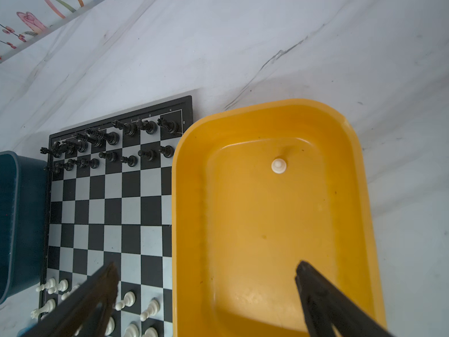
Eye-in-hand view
To come in line with the gripper, the lone white pawn at (279,165) has to travel across the image to the left.
direction to move the lone white pawn at (279,165) to reach the yellow bin at (184,208), left or right: left
